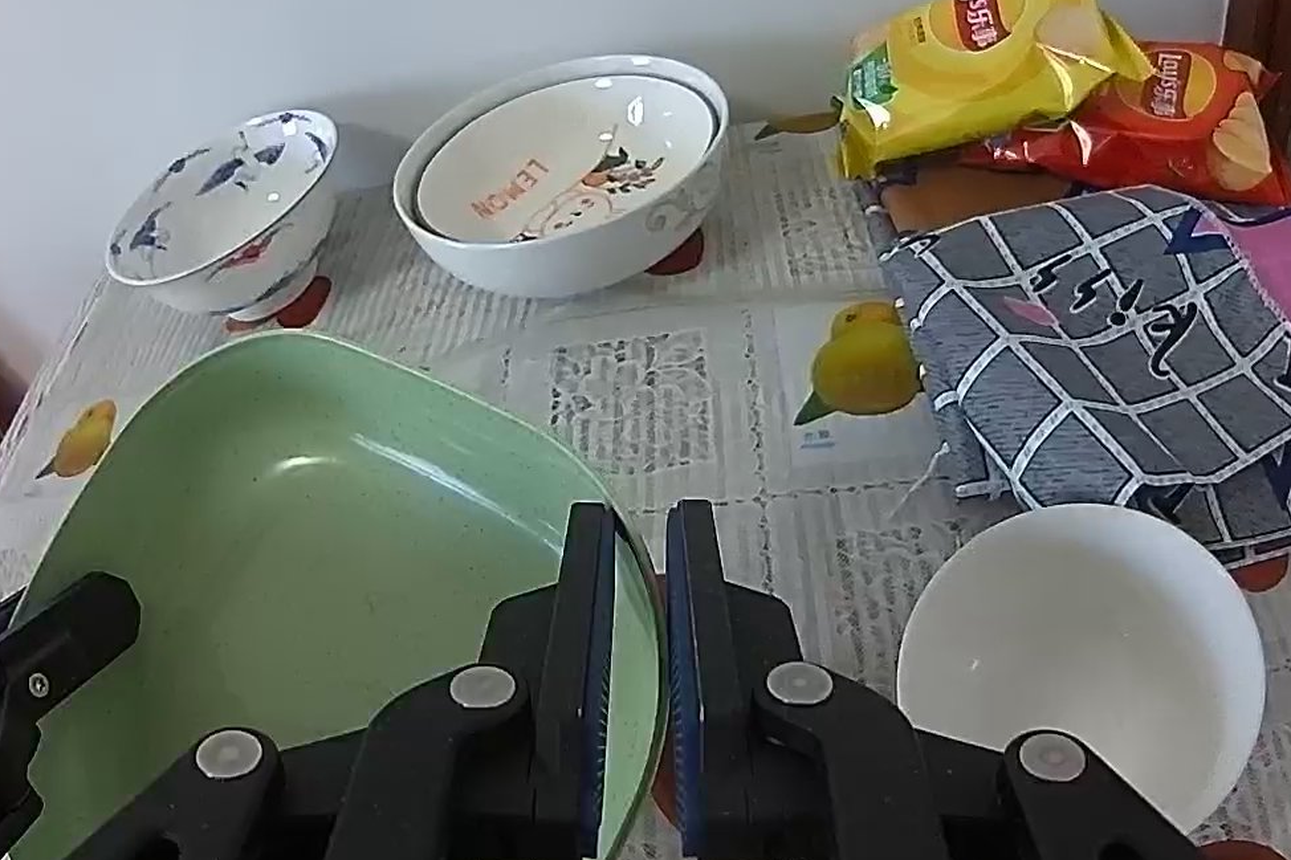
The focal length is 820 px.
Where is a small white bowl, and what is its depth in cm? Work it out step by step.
Location: (560, 159)
Edges: (418, 214), (707, 102)
Size in the image = sqrt((707 - 418)**2 + (214 - 102)**2) = 310 px
Real size ~ 18.2 cm
Distance from the camera = focal length * real size / size in the image = 820 * 18.2 / 310 = 48.1 cm
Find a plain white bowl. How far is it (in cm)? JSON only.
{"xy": [1090, 620], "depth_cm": 23.8}
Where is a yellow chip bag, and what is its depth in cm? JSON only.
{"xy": [972, 64], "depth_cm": 40.1}
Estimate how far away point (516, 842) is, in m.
0.063
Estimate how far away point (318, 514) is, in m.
0.161
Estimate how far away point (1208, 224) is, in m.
0.321
